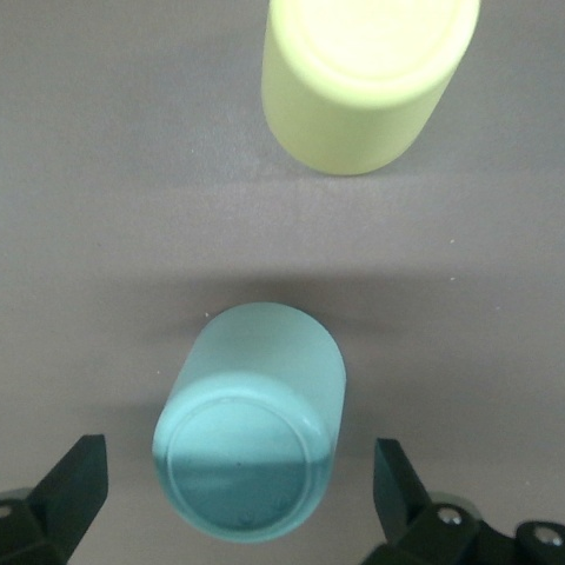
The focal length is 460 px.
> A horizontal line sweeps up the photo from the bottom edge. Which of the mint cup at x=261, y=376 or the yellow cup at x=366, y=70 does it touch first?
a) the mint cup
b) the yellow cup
a)
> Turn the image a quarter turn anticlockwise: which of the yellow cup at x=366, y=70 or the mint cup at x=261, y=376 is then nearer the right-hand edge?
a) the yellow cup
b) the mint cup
b)
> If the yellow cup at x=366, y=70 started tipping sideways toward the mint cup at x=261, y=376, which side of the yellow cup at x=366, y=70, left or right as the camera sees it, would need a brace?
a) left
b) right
a)
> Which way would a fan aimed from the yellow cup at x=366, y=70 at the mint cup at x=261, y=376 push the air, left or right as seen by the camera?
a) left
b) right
a)
